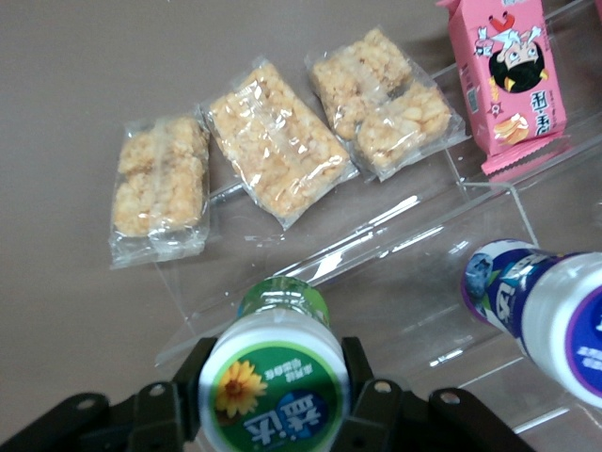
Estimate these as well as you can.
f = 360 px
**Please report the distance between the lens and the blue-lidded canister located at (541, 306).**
135 mm

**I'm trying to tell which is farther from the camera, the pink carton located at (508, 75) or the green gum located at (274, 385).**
the pink carton

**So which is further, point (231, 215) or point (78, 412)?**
point (231, 215)

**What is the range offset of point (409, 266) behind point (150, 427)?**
212 mm

